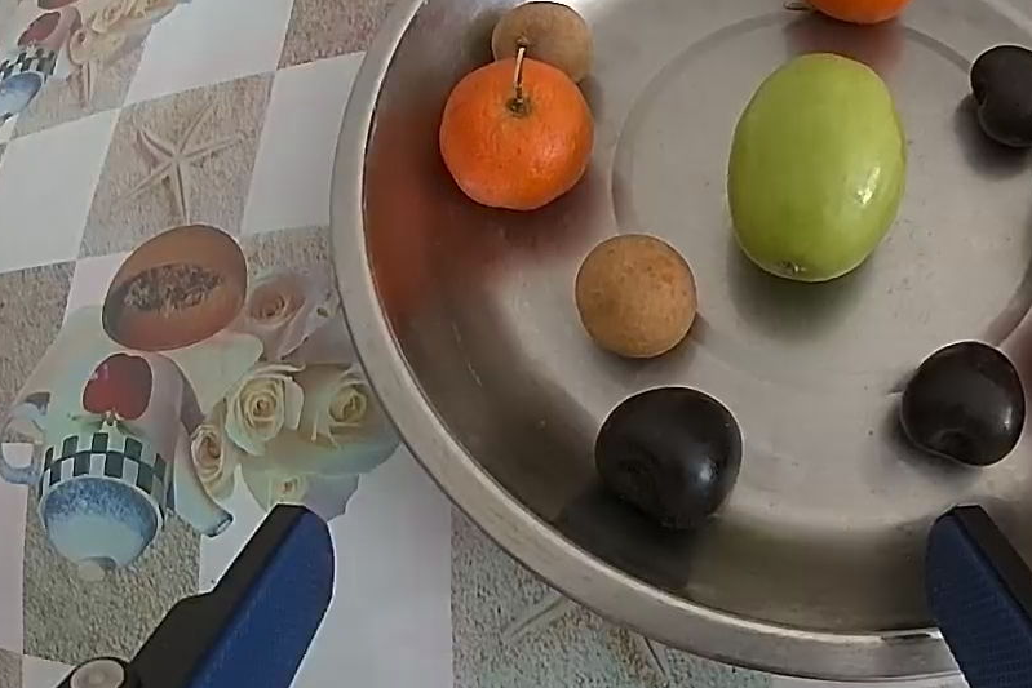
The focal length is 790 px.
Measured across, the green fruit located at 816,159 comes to 4cm.
